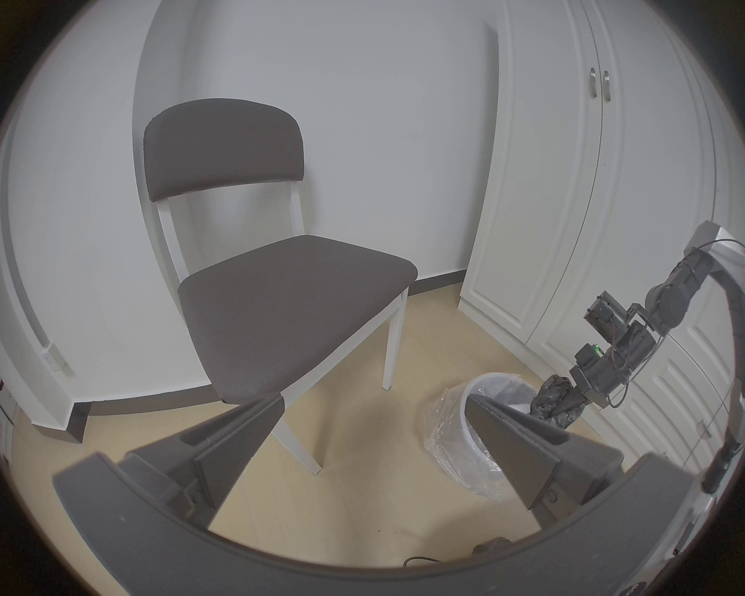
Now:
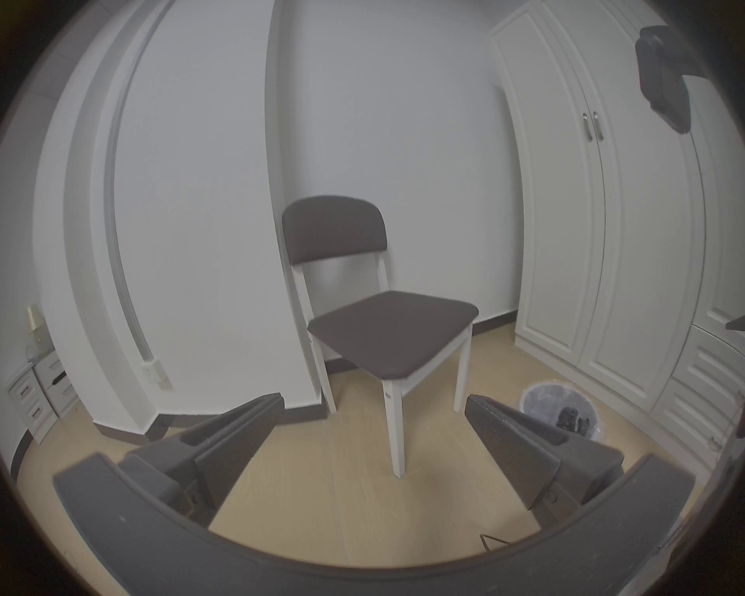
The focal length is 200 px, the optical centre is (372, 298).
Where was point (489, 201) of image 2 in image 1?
[451, 141]
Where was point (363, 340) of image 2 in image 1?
[225, 315]
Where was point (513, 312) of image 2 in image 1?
[461, 272]
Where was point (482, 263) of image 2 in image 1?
[432, 212]
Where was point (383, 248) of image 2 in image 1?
[298, 176]
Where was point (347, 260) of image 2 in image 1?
[254, 192]
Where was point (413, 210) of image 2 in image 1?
[351, 133]
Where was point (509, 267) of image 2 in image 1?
[462, 222]
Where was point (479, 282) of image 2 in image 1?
[426, 235]
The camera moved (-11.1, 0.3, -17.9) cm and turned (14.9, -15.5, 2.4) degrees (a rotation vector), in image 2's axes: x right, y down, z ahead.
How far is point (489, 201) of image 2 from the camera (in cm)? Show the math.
In image 1: (451, 141)
Lens distortion: too large to triangulate
Depth by eye ≈ 93.9 cm
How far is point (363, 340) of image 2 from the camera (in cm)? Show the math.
In image 1: (225, 315)
Lens distortion: too large to triangulate
Depth by eye ≈ 44.6 cm
